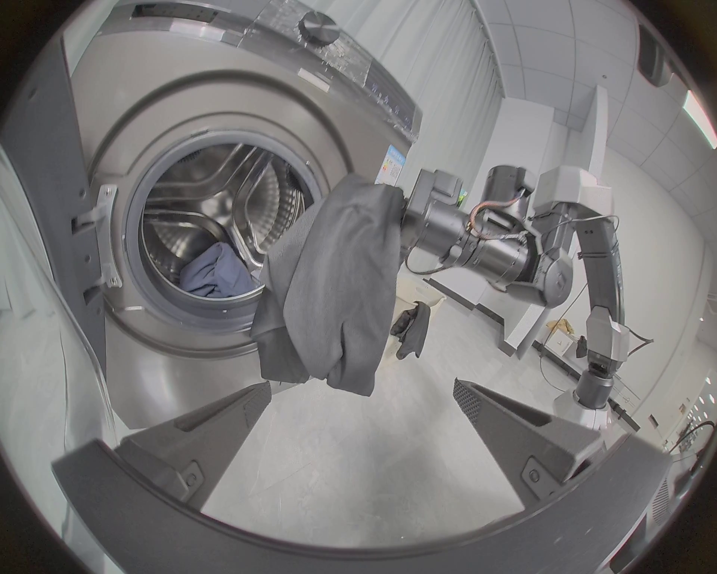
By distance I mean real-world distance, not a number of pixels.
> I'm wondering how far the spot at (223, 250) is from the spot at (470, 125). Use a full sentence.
The direct distance between the spot at (470, 125) and the spot at (223, 250) works out to 225.2 cm.
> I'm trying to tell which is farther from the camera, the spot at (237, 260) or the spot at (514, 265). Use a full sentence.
In terms of distance to the camera, between the spot at (237, 260) and the spot at (514, 265) the larger belongs to the spot at (237, 260).
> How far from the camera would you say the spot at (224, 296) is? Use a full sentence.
The camera depth at the spot at (224, 296) is 36.6 cm.
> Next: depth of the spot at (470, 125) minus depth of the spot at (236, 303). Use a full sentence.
Relative to the spot at (236, 303), the spot at (470, 125) is further back by 99.9 cm.
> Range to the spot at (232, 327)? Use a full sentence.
The camera depth at the spot at (232, 327) is 32.0 cm.
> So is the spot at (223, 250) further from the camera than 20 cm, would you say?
Yes
